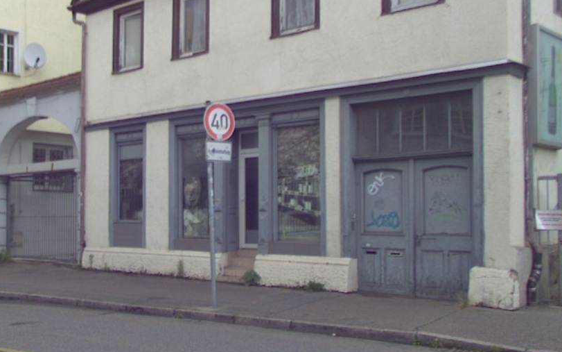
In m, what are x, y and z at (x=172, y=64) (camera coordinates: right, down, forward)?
(-2.43, -2.44, 15.46)

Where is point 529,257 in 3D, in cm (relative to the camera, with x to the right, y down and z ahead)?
(365, 121, 1165)

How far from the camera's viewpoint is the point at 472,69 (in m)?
11.9

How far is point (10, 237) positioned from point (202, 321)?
11.6 m

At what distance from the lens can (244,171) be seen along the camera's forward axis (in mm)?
15039

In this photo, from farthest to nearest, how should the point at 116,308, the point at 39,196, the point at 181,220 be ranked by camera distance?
1. the point at 39,196
2. the point at 181,220
3. the point at 116,308

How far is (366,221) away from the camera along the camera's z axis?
1308cm

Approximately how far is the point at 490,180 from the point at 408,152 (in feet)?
4.68

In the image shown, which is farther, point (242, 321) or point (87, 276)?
point (87, 276)

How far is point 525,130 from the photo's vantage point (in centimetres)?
1203

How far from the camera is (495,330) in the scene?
31.7 feet

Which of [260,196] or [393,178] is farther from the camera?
[260,196]

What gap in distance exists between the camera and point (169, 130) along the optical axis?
15.5 meters

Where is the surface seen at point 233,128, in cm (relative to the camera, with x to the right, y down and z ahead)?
(-79, -74, 1134)

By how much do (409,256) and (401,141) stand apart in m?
3.15

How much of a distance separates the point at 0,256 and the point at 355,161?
11429 mm

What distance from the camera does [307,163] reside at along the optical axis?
13797 mm

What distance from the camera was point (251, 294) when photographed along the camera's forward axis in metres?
12.7

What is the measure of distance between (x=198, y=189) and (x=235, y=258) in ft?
5.66

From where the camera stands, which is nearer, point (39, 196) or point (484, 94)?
point (484, 94)

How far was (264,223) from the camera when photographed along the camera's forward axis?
14.0m

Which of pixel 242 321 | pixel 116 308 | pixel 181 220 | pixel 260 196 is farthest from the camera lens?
pixel 181 220

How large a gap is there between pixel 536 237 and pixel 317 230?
3.61 m
